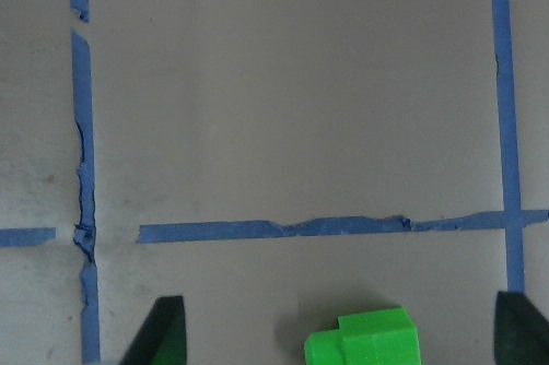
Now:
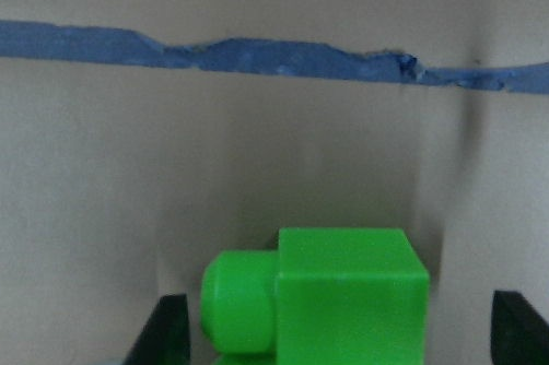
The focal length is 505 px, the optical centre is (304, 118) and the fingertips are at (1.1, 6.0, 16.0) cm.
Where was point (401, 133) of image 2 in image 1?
[406, 257]
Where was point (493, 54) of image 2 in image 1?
[450, 211]
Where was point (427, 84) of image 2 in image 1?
[417, 231]
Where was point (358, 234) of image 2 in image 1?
[384, 313]
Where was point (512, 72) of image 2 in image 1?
[461, 220]
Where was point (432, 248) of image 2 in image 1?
[423, 316]
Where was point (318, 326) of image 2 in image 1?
[369, 364]
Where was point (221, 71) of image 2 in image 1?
[311, 236]
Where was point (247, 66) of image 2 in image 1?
[325, 231]
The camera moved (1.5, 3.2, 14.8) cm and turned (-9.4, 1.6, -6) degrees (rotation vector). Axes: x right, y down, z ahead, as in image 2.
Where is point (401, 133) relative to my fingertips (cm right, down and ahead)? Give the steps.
Same point in image 1: (406, 257)
Lens distortion: small
Without the rotation = (406, 257) rotated by (9.4, -1.6, 6) degrees = (378, 179)
Shift in y = 179 - 133 = 46 px
Pixels from centre = 179 - 118 = 61 px
Depth = (focal length · move down - pixels from centre · move ahead) / shift = (505 · 3.2 - 61 · 14.8) / 46 = (1616 - 902.8) / 46 = 713.2 / 46 = 15.5 cm
Right of the camera = (x - centre x) · depth / focal length = (401 - 304) · 15.5 / 505 = 3.0 cm
Down from the camera = (y - centre y) · depth / focal length = (133 - 118) · 15.5 / 505 = 0.5 cm
From the fingertips = (right, down, depth) - fingertips = (3.0, 0.5, 15.5) - (1.1, 6.0, 16.0) = (1.9, -5.5, -0.5) cm
Would the fingertips close on that exact spot? no
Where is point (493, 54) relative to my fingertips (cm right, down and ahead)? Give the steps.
Same point in image 1: (450, 211)
Lens distortion: small
Without the rotation = (450, 211) rotated by (9.4, -1.6, 6) degrees = (426, 140)
Shift in y = 140 - 54 = 86 px
Pixels from centre = 140 - 118 = 22 px
Depth = (focal length · move down - pixels from centre · move ahead) / shift = (505 · 3.2 - 22 · 14.8) / 86 = (1616 - 325.6) / 86 = 1290.4 / 86 = 15.0 cm
Right of the camera = (x - centre x) · depth / focal length = (493 - 304) · 15.0 / 505 = 5.6 cm
Down from the camera = (y - centre y) · depth / focal length = (54 - 118) · 15.0 / 505 = -1.9 cm
From the fingertips = (right, down, depth) - fingertips = (5.6, -1.9, 15.0) - (1.1, 6.0, 16.0) = (4.5, -7.9, -1.0) cm
Would the fingertips close on that exact spot? no
